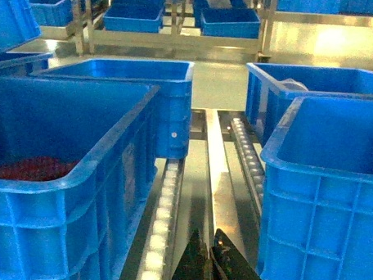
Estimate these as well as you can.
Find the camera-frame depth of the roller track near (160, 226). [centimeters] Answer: 46.7 cm.
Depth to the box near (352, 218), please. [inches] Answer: 10.2 in.
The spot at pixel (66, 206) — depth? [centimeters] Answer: 21.5 cm.
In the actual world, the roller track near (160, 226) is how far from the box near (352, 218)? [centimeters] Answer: 27.5 cm.
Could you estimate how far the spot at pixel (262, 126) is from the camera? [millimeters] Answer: 871 mm.
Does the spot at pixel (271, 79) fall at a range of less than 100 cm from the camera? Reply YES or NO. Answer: YES.
